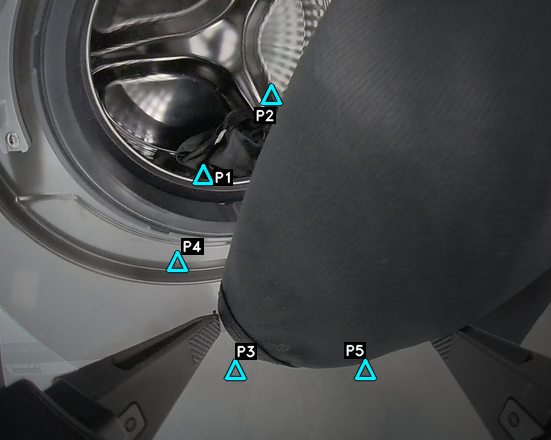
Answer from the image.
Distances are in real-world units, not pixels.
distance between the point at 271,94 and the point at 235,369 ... 533 millimeters
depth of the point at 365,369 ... 394 millimeters
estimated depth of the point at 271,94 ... 424 millimeters
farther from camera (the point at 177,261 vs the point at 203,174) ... the point at 203,174
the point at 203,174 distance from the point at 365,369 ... 503 millimeters
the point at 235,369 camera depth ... 337 millimeters
